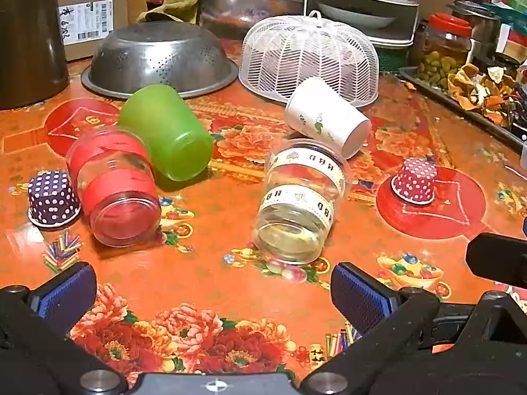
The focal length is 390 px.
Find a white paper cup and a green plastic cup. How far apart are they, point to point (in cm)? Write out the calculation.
White paper cup: pixel (327, 117), depth ≈ 38.6 cm
Green plastic cup: pixel (167, 131), depth ≈ 33.7 cm
Difference across the image ≈ 16.0 cm
Depth difference = 38.6 - 33.7 = 4.9 cm
Total distance = sqrt(difference across the image^2 + depth difference^2) = sqrt(16.0^2 + 4.9^2) = 16.7 cm
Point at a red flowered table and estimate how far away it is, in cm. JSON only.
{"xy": [213, 308], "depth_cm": 25.4}
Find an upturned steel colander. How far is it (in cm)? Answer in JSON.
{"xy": [161, 60], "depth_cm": 52.3}
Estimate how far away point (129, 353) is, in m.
0.221
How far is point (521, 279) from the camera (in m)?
0.107
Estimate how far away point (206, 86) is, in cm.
54.6
